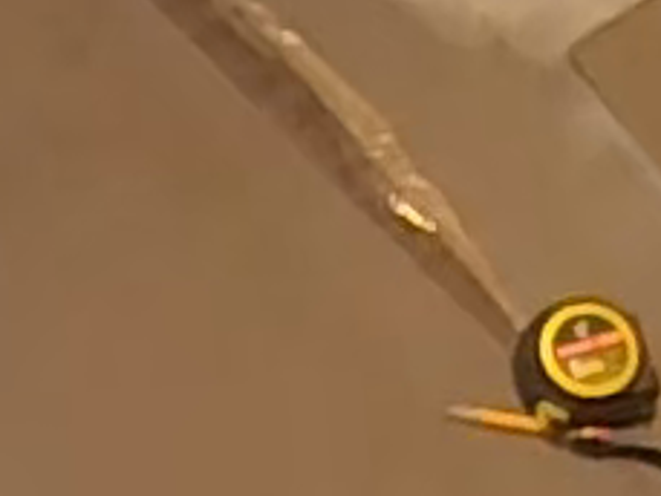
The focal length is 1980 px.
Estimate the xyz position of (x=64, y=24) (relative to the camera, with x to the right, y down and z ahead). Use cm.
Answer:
(-14.8, -12.5, 111.3)

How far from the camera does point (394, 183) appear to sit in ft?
3.500

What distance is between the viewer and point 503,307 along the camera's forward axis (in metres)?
1.036

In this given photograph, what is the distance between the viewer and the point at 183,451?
3.292ft

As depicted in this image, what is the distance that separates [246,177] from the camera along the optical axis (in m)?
1.072

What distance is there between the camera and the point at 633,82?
1084 mm

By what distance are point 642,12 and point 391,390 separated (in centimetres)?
25.7

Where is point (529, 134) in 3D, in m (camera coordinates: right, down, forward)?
(0.108, -0.062, 1.077)

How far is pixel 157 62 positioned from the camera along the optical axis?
3.613ft

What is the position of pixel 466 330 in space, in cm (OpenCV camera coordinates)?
(7.1, 4.3, 103.1)

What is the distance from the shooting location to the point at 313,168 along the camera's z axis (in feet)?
3.520

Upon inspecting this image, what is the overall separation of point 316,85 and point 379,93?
3.5 centimetres

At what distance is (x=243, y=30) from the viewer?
1.106 m

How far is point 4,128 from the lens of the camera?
1084 millimetres
